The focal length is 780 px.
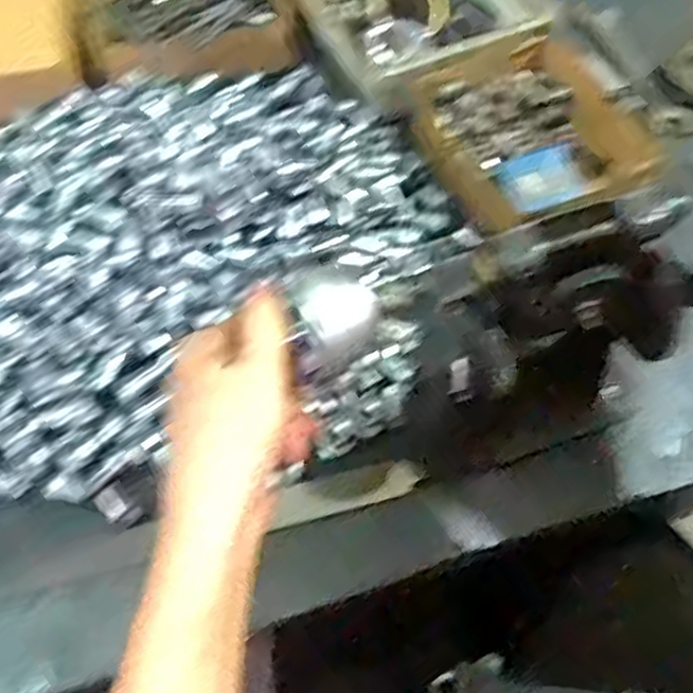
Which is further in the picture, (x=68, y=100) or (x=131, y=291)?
(x=68, y=100)

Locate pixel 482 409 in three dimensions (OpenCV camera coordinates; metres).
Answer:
(0.090, 0.041, 0.510)

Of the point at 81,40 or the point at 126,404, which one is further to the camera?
the point at 81,40

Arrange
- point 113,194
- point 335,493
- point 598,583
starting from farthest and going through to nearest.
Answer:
point 598,583 > point 113,194 > point 335,493

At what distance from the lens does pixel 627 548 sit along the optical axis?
2.013ft

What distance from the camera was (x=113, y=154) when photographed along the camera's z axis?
558 millimetres

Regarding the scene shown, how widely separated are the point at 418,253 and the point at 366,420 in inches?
5.62

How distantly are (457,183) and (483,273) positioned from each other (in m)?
0.265

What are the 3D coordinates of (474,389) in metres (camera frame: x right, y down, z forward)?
(0.084, 0.028, 0.510)

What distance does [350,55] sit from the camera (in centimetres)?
62.6

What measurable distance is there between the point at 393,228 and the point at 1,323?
0.277 metres

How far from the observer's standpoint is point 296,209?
56.6cm

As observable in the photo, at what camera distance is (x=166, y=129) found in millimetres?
576

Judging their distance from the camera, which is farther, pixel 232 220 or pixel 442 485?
pixel 232 220

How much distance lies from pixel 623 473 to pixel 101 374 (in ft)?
1.150

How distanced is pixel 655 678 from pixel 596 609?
62 millimetres

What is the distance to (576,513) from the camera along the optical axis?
0.498 metres

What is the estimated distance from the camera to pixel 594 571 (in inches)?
24.17

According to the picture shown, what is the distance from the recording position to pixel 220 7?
696 millimetres

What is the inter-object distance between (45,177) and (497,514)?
15.04 inches

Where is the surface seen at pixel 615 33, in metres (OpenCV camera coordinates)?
(0.245, -0.285, 0.702)

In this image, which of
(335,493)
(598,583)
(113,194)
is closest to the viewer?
(335,493)

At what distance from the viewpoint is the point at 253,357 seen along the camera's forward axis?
335 mm
